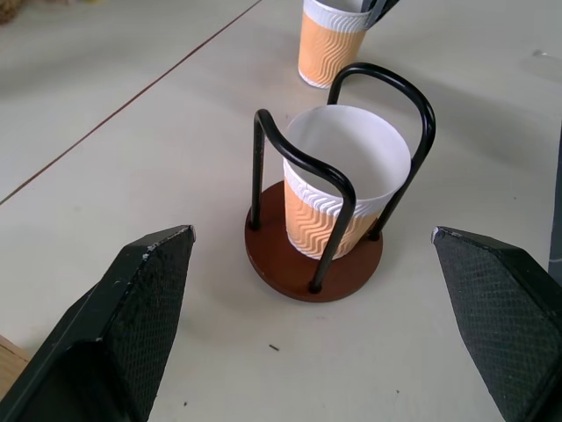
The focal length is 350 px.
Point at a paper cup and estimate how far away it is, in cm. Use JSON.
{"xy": [332, 31], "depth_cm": 31.3}
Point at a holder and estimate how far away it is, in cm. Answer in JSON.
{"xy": [305, 279], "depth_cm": 23.8}
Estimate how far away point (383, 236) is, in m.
0.269
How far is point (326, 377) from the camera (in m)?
0.213
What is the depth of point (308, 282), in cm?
23.7
